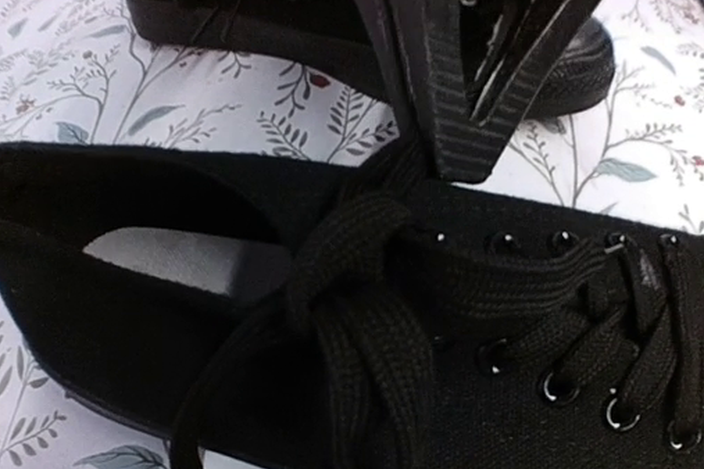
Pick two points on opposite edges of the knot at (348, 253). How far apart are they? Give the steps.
Physical span ≈ 2.9 cm
Edge pixels: (289, 313), (399, 203)
Span in the image = sqrt((399 - 289)^2 + (313 - 203)^2) = 156 px
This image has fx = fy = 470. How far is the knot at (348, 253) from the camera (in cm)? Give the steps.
Depth = focal length * physical span / span in the image = 470 * 2.9 / 156 = 8.7 cm
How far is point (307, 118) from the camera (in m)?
0.183
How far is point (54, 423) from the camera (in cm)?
12.4
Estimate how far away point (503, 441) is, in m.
0.092
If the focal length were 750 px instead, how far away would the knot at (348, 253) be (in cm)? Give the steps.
Depth = focal length * physical span / span in the image = 750 * 2.9 / 156 = 13.9 cm
